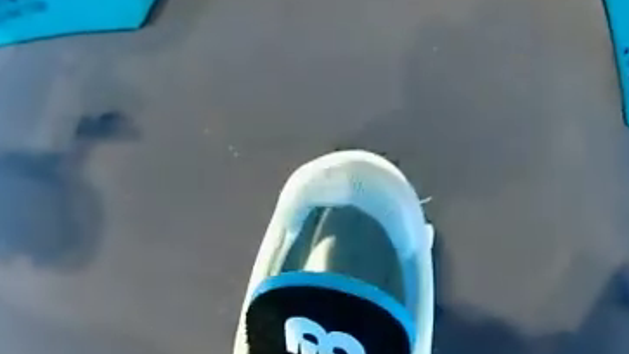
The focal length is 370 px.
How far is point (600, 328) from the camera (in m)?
0.19
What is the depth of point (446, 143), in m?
0.22
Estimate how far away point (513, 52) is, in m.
0.22
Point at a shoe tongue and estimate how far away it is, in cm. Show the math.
Location: (333, 320)
Endpoints: (247, 319), (410, 345)
Size in the image = √((410 − 247)² + (345 − 319)²) = 165 px
Physical size ≈ 5.2 cm
Depth = focal length × physical size ÷ size in the image = 370 × 5.2 ÷ 165 = 11.7 cm
